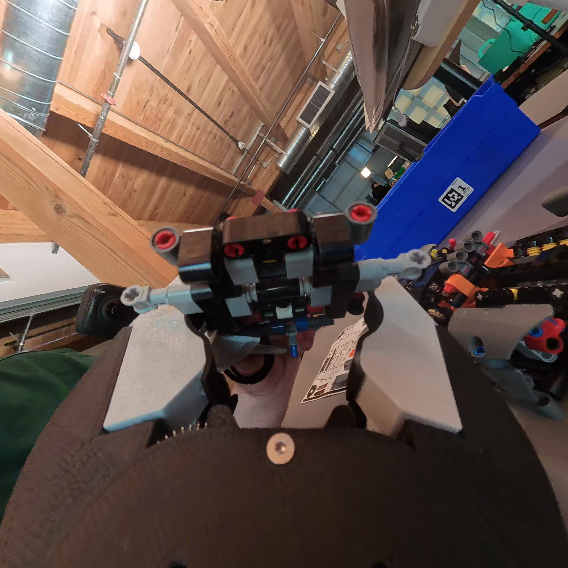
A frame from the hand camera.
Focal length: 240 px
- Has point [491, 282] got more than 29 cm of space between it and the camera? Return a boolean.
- false
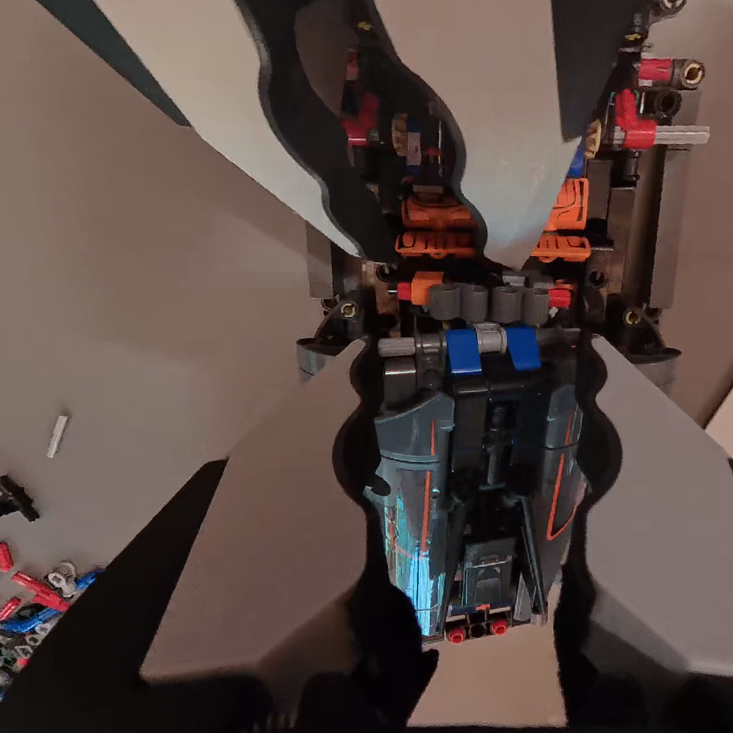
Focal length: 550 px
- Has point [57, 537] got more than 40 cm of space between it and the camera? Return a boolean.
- false
